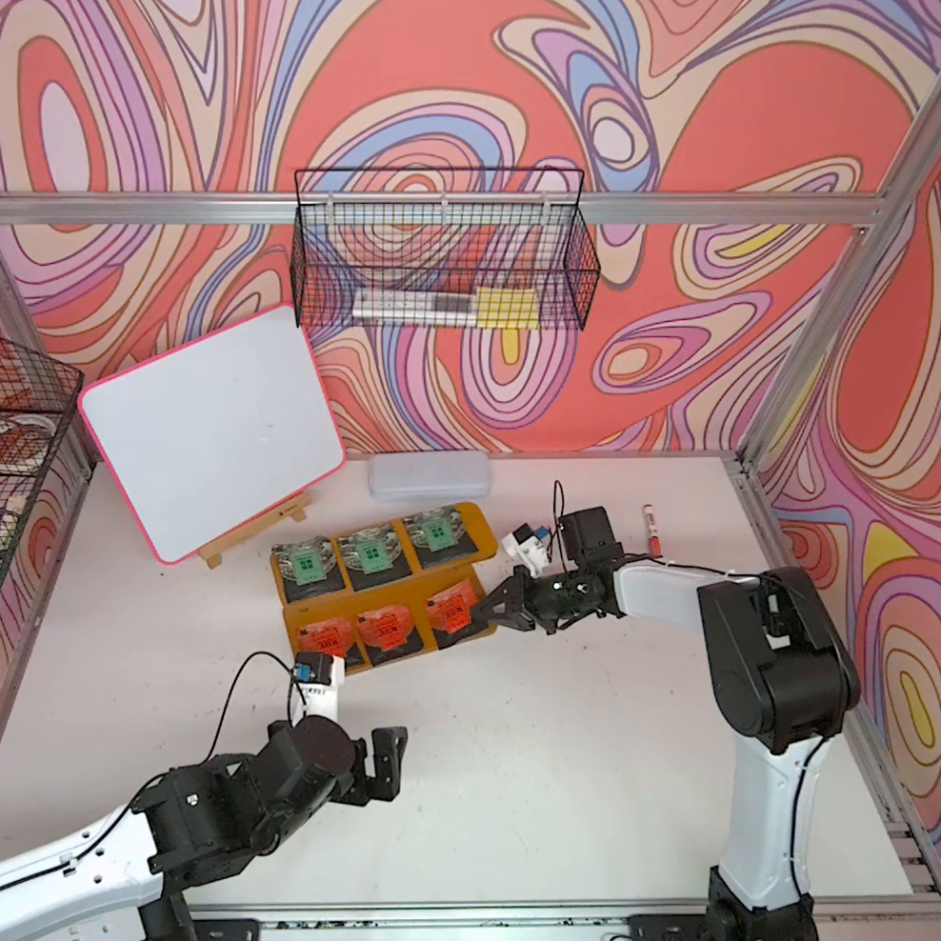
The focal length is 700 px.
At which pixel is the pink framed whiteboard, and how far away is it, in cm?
(181, 430), 91.4 cm
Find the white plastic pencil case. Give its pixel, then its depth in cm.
(408, 475), 120.7 cm
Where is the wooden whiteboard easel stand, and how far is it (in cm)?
(212, 555), 104.2 cm
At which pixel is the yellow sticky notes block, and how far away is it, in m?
(492, 304), 0.930 m
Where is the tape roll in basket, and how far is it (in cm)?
(25, 442), 88.6 cm
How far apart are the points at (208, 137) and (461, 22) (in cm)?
32.7
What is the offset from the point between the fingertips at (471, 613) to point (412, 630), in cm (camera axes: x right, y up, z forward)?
-8.2, -2.6, 1.6
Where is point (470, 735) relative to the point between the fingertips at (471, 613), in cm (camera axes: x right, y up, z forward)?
-1.1, -15.0, -6.8
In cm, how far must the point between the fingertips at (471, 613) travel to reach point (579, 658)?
16.6
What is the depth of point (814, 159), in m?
0.89
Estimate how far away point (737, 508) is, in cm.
116.5
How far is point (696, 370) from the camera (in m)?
1.14
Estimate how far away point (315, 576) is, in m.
0.89
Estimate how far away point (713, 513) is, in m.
1.15
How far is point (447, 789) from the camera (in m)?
0.86
